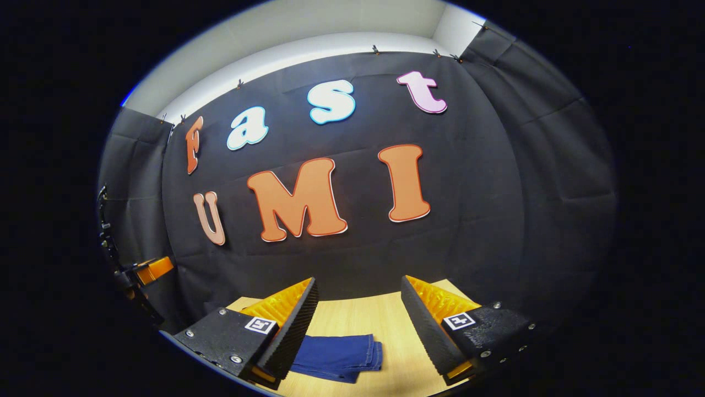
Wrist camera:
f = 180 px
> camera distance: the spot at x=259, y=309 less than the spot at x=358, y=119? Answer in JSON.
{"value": true}
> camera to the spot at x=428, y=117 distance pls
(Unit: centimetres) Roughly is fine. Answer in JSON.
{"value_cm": 43}
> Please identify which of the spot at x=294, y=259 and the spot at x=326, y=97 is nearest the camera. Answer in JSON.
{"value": "spot at x=326, y=97"}
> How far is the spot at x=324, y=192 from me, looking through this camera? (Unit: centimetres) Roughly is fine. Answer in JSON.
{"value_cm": 47}
